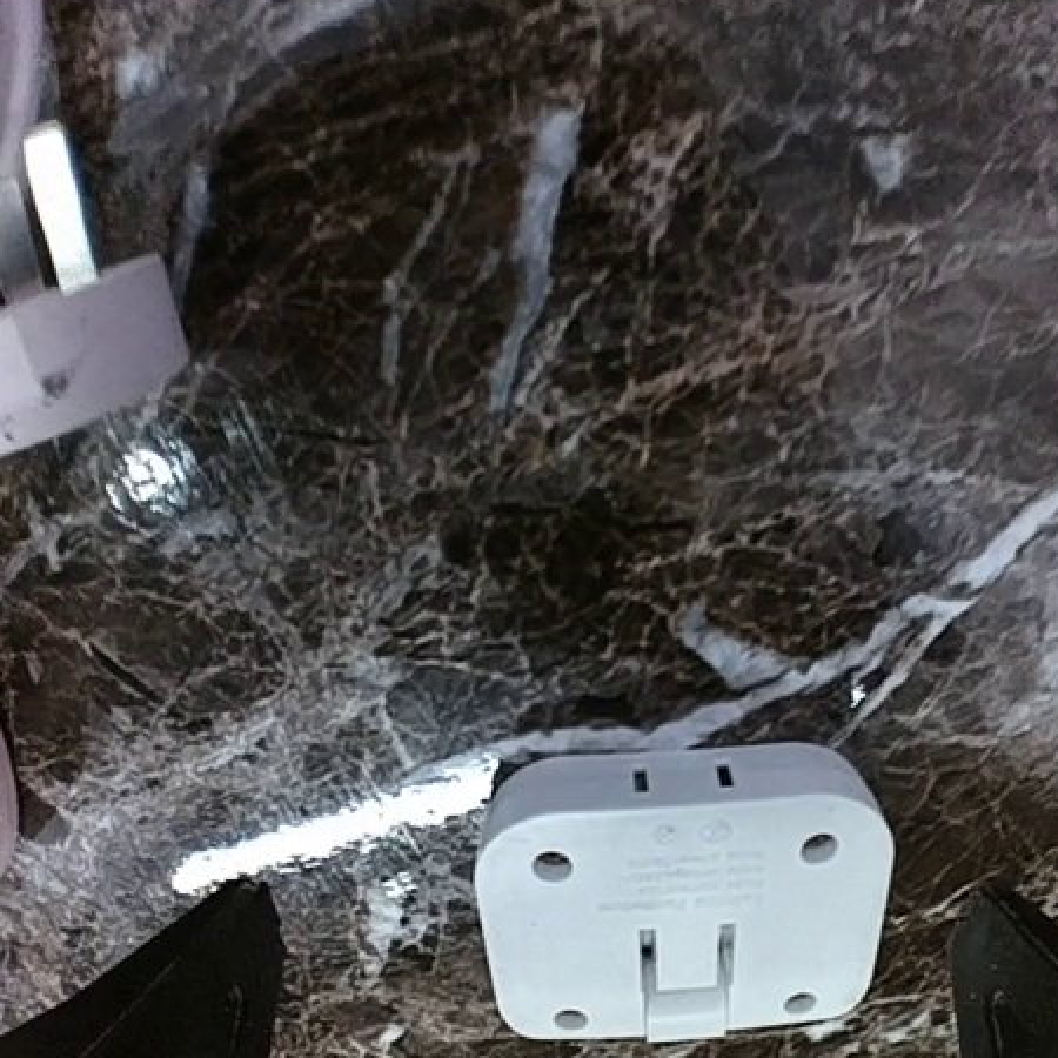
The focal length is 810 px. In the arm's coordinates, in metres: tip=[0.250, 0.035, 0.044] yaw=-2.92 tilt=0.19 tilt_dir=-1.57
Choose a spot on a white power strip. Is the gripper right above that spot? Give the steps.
White power strip: pixel (673, 894)
Spot straight below the gripper: (614, 852)
Offset right in the picture ≈ 0.008 m
Offset up in the picture ≈ -0.008 m
Picture right, in the arm's axes = (cos(yaw), sin(yaw)) = (cos(-2.92), sin(-2.92)) = (-0.976, -0.220)
Picture up, in the arm's axes = (-sin(yaw), cos(yaw)) = (0.220, -0.976)
Move = offset right * picture right + offset up * picture up = 0.008 * (-0.976, -0.220) + (-0.008) * (0.220, -0.976) = (-0.010, 0.006) m
Goal = tip + move = (0.250, 0.035) + (-0.010, 0.006) = (0.240, 0.041) m
Distance to move = sqrt((-0.010)^2 + 0.006^2) = 0.012 m
Lined up (within 0.02 m)? 0.012 < 0.02, so yes
